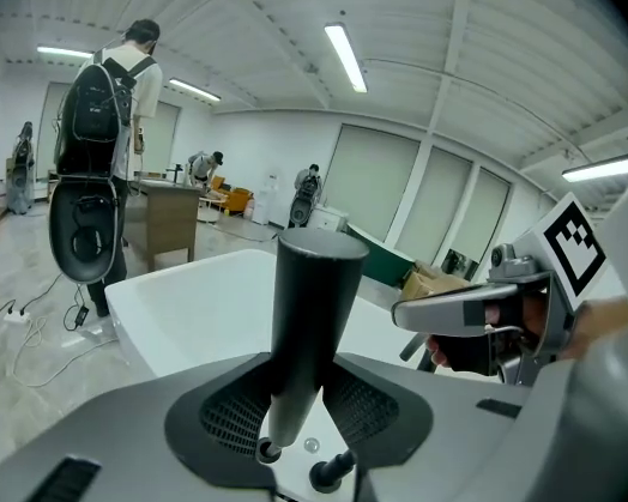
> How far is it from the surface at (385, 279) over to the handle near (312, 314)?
The estimated distance from the handle near (312, 314) to the surface at (385, 279) is 3.15 meters.
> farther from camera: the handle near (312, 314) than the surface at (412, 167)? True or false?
false
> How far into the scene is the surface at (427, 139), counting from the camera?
The z-distance from the camera to the surface at (427, 139) is 2.75 meters.
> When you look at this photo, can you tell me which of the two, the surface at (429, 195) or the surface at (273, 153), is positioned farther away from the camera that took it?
Measured from the camera, the farther of the surface at (429, 195) and the surface at (273, 153) is the surface at (273, 153).
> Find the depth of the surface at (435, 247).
The estimated depth of the surface at (435, 247) from the camera is 3.06 meters.
